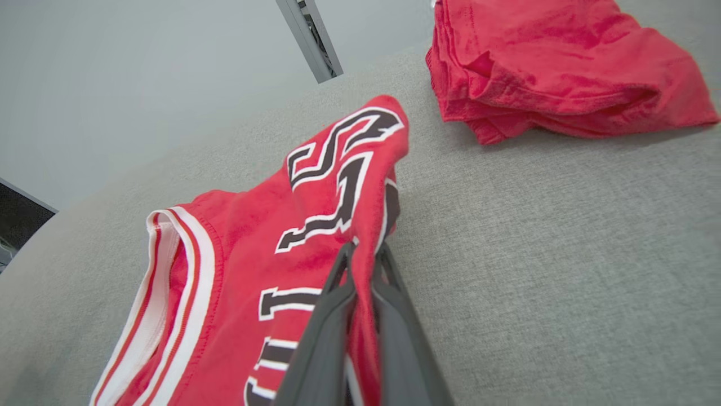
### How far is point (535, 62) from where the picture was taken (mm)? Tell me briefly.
Maybe 173 mm.

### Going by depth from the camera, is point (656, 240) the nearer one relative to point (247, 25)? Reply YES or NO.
YES

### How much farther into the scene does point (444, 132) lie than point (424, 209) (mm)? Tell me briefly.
32 mm, approximately.

